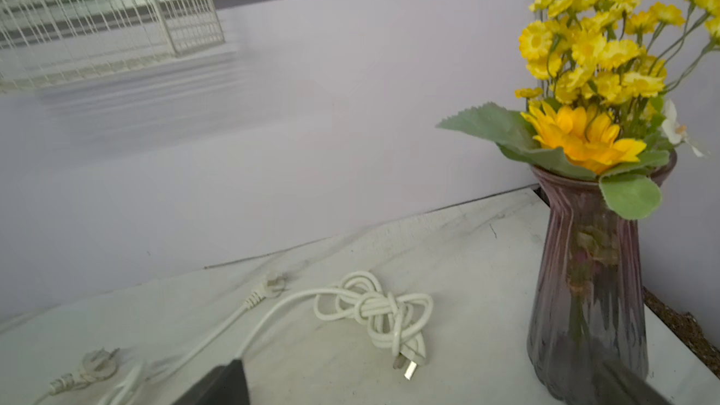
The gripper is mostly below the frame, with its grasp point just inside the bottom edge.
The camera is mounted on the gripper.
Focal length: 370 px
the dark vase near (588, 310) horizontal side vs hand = Right.
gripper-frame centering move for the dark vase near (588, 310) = Right: 14 centimetres and down: 14 centimetres.
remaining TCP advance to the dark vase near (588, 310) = 16 centimetres.
